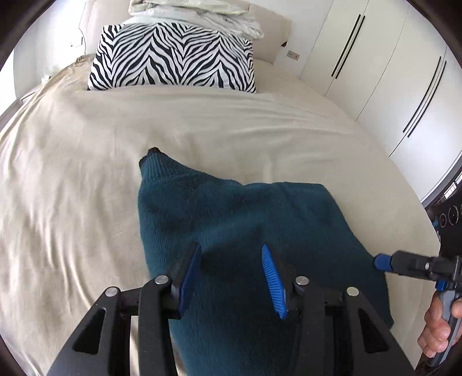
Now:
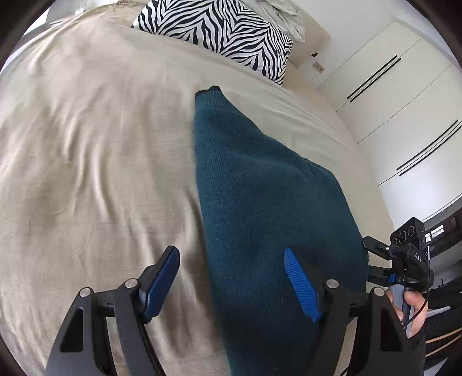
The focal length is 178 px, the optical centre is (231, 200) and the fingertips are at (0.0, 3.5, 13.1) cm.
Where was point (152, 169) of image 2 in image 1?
[116, 266]
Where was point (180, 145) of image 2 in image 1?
[135, 230]
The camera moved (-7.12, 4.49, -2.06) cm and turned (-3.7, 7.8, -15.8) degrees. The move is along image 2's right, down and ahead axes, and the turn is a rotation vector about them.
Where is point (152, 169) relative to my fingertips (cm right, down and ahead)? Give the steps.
In image 1: (116, 266)
Lens distortion: too large to triangulate
Depth by eye ≈ 14.2 cm
Right of the camera ≈ -6.8 cm
Down from the camera ≈ -2.6 cm
From the fingertips = (right, down, depth) - fingertips = (-6.8, -2.6, 14.2) - (0.0, 3.5, 13.1) = (-6.8, -6.1, 1.1) cm
Would the fingertips close on that exact spot? no
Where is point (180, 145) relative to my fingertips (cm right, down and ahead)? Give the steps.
In image 1: (135, 230)
Lens distortion: too large to triangulate
Depth by eye ≈ 16.9 cm
Right of the camera ≈ -5.2 cm
Down from the camera ≈ -5.6 cm
From the fingertips = (right, down, depth) - fingertips = (-5.2, -5.6, 16.9) - (0.0, 3.5, 13.1) = (-5.2, -9.1, 3.8) cm
Would the fingertips close on that exact spot? no
